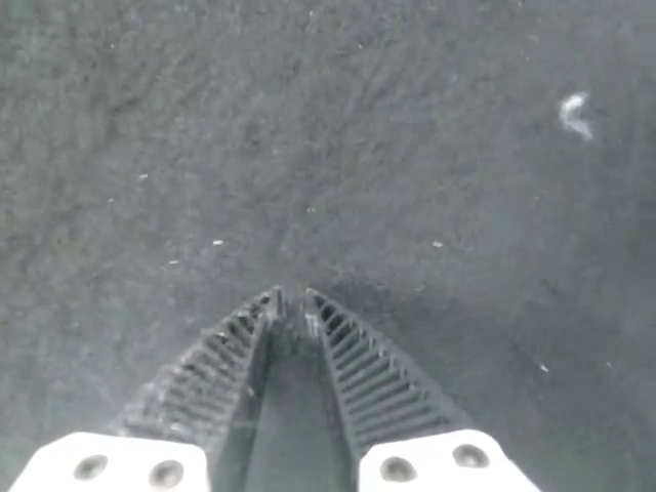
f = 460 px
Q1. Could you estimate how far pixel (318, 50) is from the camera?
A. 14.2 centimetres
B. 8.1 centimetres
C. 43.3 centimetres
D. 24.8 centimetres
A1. A

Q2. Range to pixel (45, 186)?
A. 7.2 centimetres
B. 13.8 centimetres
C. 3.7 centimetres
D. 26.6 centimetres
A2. B

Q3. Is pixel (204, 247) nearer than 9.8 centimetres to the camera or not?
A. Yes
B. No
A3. B

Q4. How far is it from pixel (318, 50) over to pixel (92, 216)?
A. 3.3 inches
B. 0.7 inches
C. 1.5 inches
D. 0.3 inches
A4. A

